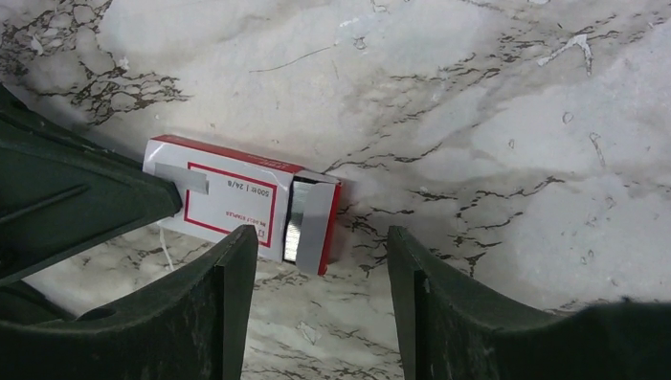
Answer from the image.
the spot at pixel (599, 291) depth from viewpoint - 14.1 cm
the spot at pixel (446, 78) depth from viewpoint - 14.3 cm
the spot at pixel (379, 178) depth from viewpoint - 15.9 cm
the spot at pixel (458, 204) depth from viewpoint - 15.1 cm
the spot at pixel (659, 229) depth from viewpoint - 13.1 cm
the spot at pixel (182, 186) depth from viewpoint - 17.9 cm
